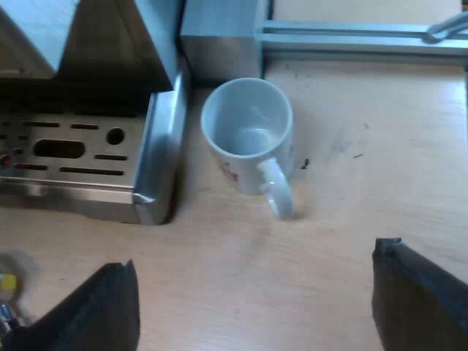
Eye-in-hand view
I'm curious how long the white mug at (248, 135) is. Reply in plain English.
End to end, the white mug at (248, 135) spans about 4.6 in.
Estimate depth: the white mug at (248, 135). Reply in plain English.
The white mug at (248, 135) lies at roughly 18.8 in from the camera.
